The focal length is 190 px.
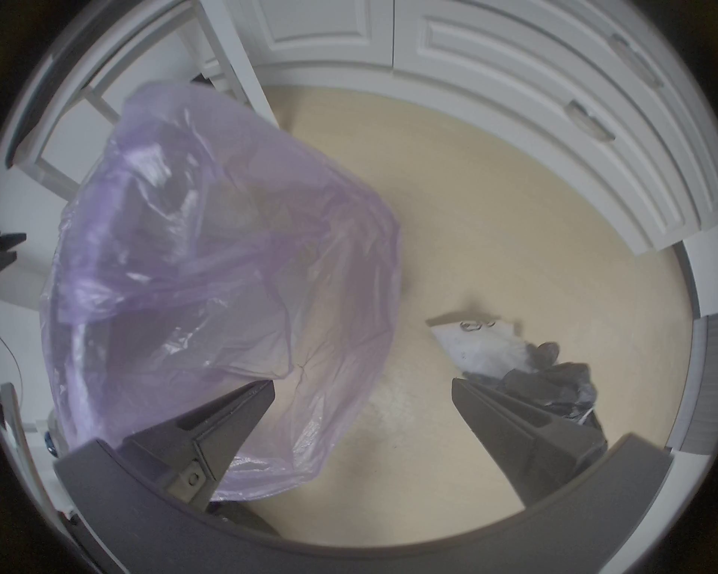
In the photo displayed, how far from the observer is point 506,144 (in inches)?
11.85

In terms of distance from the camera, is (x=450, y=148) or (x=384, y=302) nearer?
(x=384, y=302)

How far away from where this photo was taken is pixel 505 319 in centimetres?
23.8

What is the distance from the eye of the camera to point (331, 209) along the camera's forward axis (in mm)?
286

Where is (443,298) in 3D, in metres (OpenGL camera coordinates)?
(0.116, -0.014, -0.252)

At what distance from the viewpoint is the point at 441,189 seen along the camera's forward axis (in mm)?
287

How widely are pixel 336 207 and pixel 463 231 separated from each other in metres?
0.200

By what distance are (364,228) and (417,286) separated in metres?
0.116

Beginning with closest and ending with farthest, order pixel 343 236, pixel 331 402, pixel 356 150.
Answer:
1. pixel 331 402
2. pixel 343 236
3. pixel 356 150

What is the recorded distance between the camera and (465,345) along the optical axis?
19.5 cm

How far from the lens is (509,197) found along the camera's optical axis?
275 millimetres

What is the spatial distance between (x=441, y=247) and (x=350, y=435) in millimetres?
294

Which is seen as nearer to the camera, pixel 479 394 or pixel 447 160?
pixel 479 394

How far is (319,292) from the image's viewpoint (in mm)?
259

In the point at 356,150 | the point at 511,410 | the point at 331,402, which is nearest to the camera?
the point at 511,410

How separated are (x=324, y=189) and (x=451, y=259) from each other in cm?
22.8

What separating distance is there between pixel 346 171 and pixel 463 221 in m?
0.212

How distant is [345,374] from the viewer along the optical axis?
0.246m

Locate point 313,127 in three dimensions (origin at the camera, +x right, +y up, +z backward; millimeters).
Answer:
(-99, 350, -343)

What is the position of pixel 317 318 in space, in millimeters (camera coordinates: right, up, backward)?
(-55, -41, -257)

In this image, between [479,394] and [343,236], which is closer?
[479,394]

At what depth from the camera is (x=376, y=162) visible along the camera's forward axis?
12.10 inches
